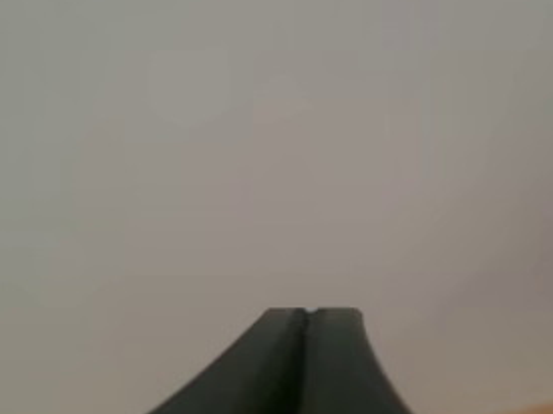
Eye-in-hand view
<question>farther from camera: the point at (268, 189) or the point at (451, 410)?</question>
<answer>the point at (451, 410)</answer>
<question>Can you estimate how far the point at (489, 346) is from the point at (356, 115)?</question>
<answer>approx. 21.6 centimeters</answer>
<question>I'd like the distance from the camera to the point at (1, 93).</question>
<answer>approx. 34.8 centimeters</answer>
